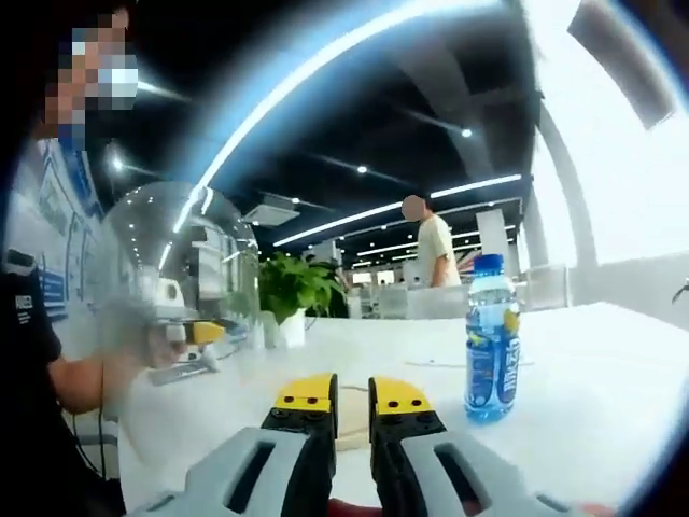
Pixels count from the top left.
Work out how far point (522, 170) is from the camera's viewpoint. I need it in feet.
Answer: About 10.6 feet.
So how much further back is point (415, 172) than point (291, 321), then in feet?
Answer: 9.2 feet more distance.
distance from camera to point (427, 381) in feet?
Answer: I'd say 1.2 feet.
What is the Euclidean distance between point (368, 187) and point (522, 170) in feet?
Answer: That's roughly 10.1 feet.
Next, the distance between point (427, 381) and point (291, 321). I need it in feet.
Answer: Around 1.6 feet.
